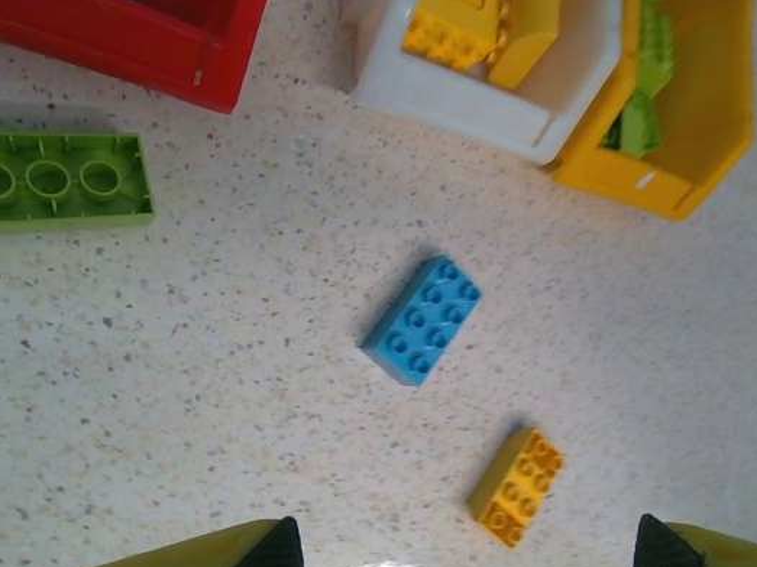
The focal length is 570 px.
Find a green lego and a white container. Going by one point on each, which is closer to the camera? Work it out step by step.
Green lego: pixel (61, 181), depth ≈ 20.3 cm
White container: pixel (530, 120), depth ≈ 29.9 cm
Comparison: 20.3 < 29.9
Closer to the camera: green lego
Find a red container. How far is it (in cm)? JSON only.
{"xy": [177, 47], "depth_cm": 20.5}
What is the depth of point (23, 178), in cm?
19.7
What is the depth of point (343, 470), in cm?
28.0
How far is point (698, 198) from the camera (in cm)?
37.4
